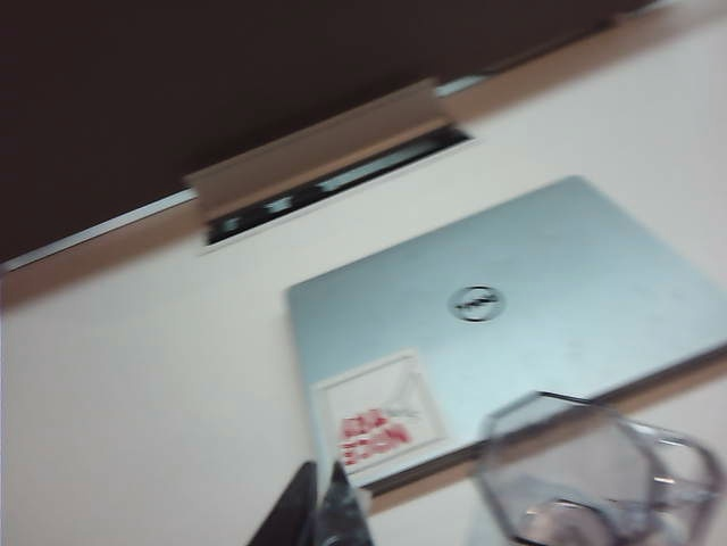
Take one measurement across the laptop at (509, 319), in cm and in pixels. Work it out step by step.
True size ≈ 31.2 cm
Edge pixels: (308, 400), (675, 253)
Size in the image = √((675 - 308)² + (400 - 253)²) = 395 px
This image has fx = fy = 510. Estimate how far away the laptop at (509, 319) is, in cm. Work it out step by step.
Distance from the camera = focal length · true size / size in the image = 510 · 31.2 / 395 = 40.3 cm
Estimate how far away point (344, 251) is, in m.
0.566
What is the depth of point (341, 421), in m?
0.384
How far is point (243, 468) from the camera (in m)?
0.404
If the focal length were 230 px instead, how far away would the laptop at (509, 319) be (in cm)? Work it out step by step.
Distance from the camera = focal length · true size / size in the image = 230 · 31.2 / 395 = 18.2 cm
